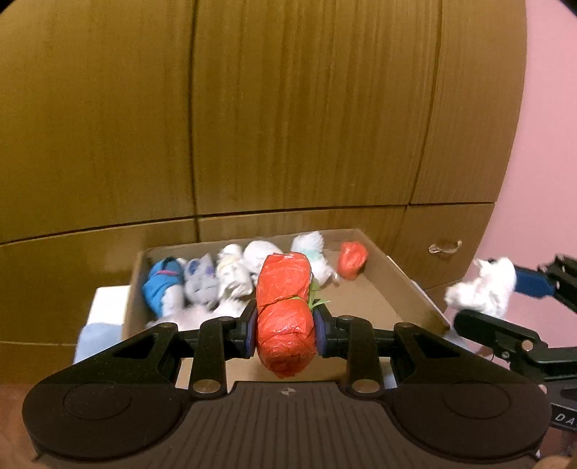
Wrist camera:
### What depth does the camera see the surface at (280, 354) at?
The range from the camera to the surface at (280, 354) is 10.9 cm.

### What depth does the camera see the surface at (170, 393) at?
The range from the camera to the surface at (170, 393) is 5.3 cm.

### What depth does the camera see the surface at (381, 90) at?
The range from the camera to the surface at (381, 90) is 29.9 cm.

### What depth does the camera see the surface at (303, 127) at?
The range from the camera to the surface at (303, 127) is 30.5 cm.

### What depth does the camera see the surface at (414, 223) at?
The range from the camera to the surface at (414, 223) is 45.3 cm.

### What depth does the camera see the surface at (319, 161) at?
The range from the camera to the surface at (319, 161) is 33.5 cm.

